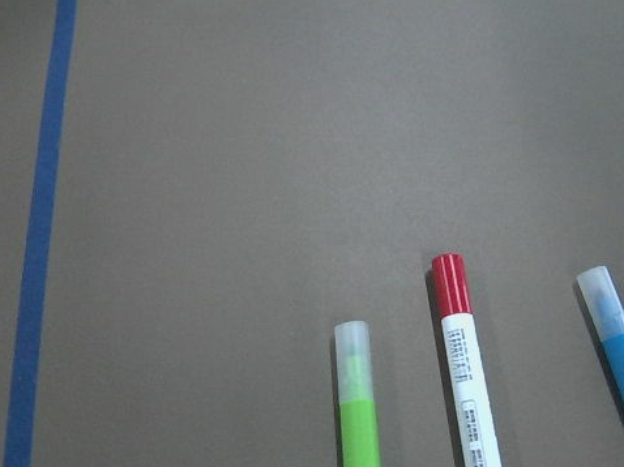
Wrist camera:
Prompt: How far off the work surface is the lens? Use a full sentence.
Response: The camera is 26.9 centimetres above the work surface.

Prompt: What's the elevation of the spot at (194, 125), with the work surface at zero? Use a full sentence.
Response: Relative to the work surface, the height of the spot at (194, 125) is 0.0 centimetres.

